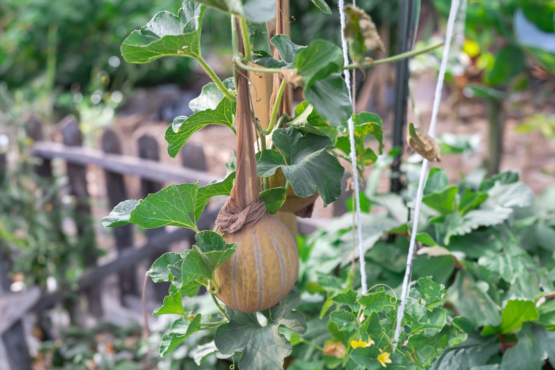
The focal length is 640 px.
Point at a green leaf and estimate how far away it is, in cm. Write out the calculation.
Pixel: (158, 208)
Opposite edges: (102, 220), (195, 202)
Apparent size = √((195 − 102)² + (220 − 202)²) = 95 px
Real size ≈ 15.9 cm
Distance from the camera = focal length × real size / apparent size = 640 × 15.9 / 95 = 107.1 cm
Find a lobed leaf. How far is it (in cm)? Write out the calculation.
Pixel: (303, 164)
Opposite edges: (272, 141), (341, 186)
Apparent size = √((341 − 272)² + (186 − 141)²) = 82 px
Real size ≈ 14.1 cm
Distance from the camera = focal length × real size / apparent size = 640 × 14.1 / 82 = 110.0 cm
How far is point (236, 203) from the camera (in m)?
1.058
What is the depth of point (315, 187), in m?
1.050
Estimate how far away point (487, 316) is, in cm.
144.8
